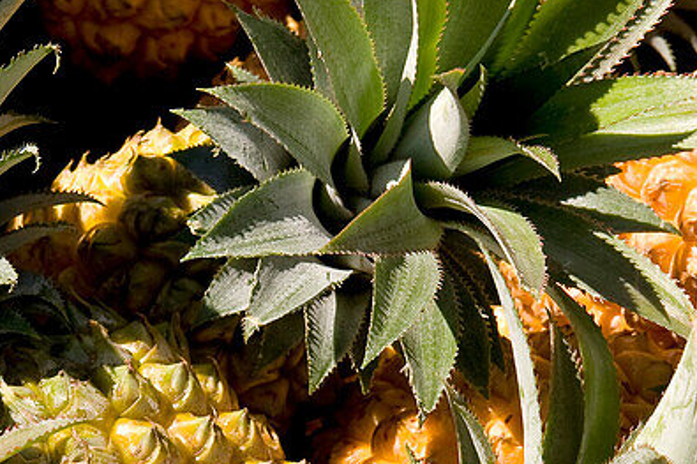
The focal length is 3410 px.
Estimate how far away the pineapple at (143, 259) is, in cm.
84.5
